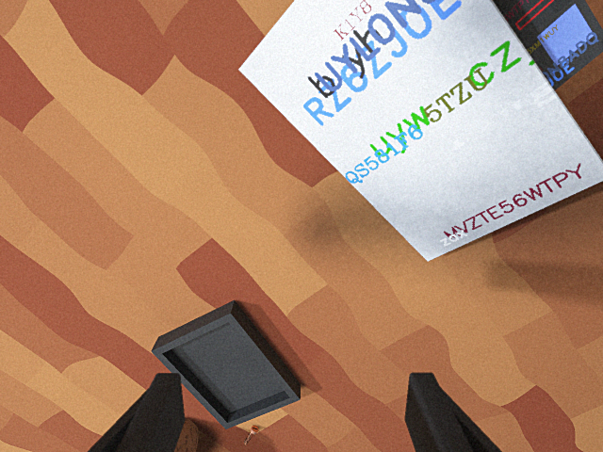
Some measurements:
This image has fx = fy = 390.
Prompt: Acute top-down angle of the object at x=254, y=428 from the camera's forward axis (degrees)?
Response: 25

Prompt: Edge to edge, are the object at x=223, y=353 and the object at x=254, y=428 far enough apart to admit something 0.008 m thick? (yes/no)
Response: yes

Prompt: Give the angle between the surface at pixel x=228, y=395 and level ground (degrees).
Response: 0

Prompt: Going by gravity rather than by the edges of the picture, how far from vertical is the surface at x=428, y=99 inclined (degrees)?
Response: 70

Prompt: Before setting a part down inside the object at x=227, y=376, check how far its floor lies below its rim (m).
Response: 0.008

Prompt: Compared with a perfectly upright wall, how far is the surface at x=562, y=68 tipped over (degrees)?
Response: 90

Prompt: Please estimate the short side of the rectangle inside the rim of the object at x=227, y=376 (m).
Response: 0.049

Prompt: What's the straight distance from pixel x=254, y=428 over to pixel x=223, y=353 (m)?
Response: 0.075

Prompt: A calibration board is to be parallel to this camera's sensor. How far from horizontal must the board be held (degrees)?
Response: 25

